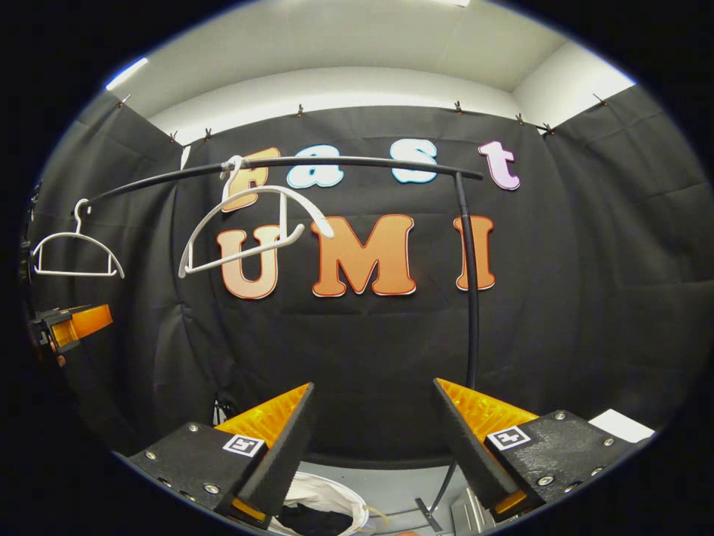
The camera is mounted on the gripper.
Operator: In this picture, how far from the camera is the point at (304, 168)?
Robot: Close to 94.9 cm.
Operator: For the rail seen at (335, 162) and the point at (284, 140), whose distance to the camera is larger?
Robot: The farther one is the point at (284, 140).
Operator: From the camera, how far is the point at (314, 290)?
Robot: Estimated at 84.1 cm.
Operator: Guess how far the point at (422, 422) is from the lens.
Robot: 80.0 cm or so.
